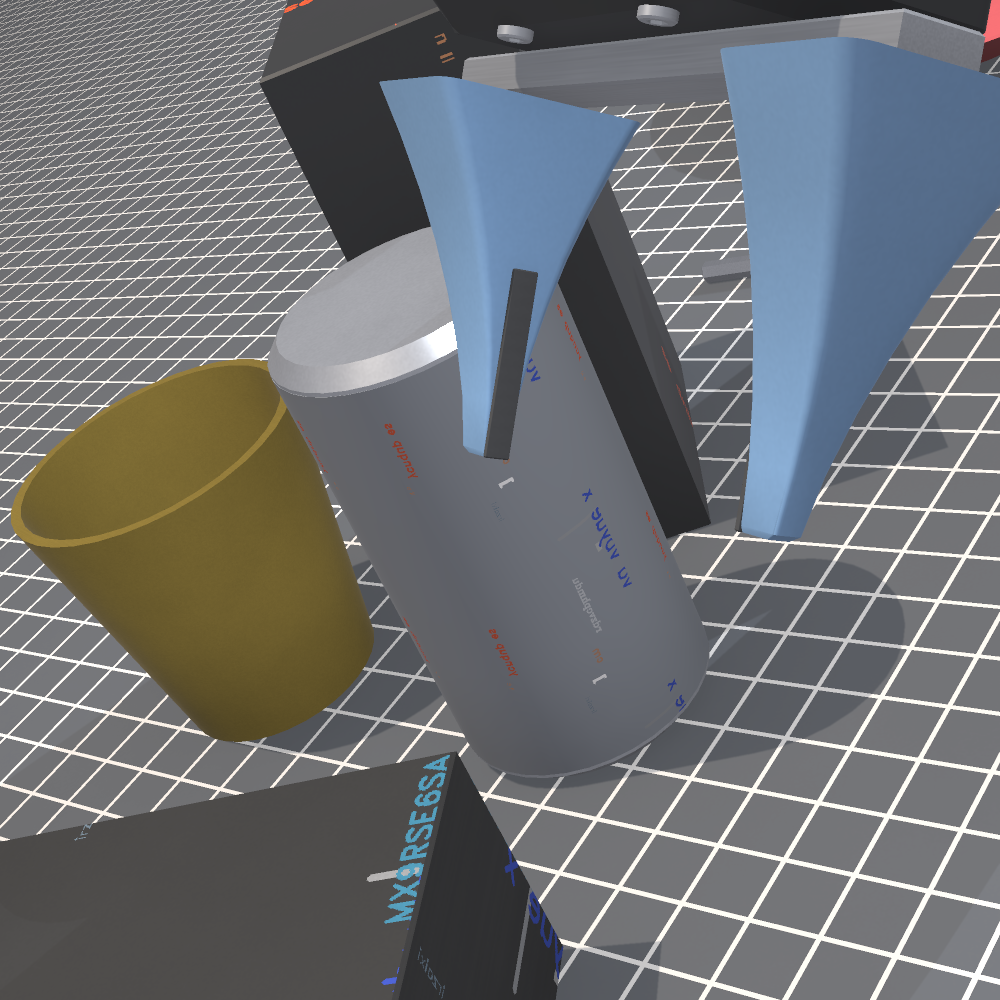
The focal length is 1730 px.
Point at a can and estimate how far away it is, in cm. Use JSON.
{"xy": [489, 545], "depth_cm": 37.6}
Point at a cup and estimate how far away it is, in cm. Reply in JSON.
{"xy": [213, 562], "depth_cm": 44.1}
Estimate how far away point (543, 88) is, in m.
0.248
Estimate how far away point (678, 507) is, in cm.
47.7
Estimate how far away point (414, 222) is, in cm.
43.1
